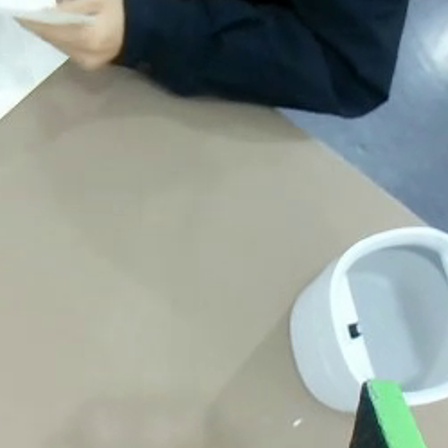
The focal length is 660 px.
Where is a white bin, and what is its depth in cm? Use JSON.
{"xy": [418, 308], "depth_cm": 59.3}
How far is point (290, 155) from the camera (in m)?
0.65
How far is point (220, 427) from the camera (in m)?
0.57
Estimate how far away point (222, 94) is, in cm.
63.2
